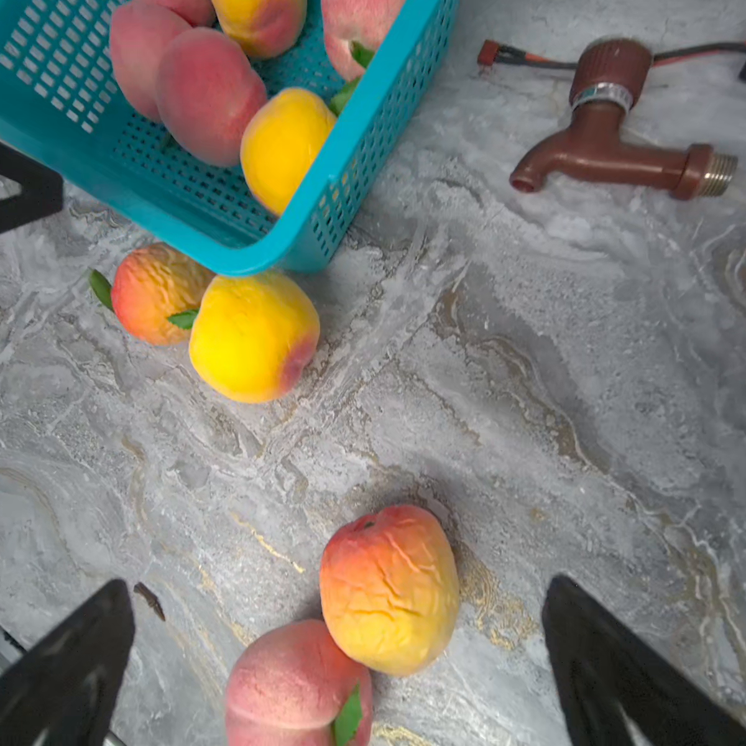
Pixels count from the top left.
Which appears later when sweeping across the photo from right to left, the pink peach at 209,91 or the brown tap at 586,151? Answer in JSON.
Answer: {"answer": "the pink peach"}
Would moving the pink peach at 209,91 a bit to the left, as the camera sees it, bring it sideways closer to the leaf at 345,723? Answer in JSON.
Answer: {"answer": "no"}
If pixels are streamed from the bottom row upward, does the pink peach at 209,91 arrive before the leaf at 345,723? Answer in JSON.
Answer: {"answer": "no"}
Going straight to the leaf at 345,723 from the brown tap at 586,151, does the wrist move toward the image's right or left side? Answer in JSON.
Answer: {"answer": "left"}
